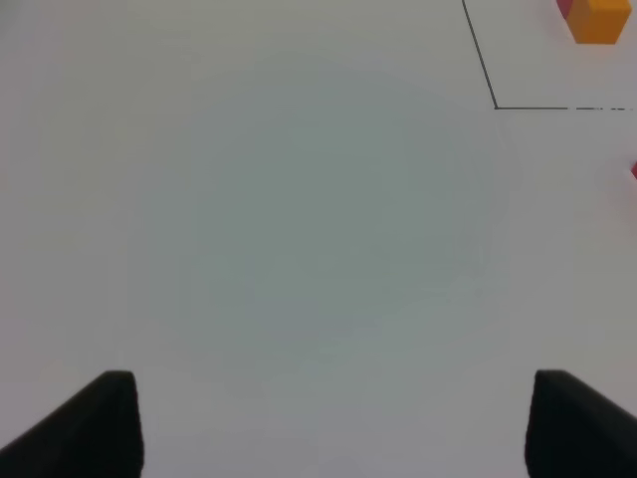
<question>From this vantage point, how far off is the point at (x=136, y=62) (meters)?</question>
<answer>0.505 meters</answer>
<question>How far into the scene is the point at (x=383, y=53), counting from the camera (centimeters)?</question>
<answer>52.6 centimeters</answer>
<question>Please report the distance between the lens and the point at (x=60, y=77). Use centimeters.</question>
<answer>49.0 centimeters</answer>
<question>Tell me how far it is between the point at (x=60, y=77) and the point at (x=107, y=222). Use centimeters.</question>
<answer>16.1 centimeters</answer>
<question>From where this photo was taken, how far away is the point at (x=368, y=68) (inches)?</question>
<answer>20.2 inches</answer>
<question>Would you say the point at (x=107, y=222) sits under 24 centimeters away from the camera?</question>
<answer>no</answer>
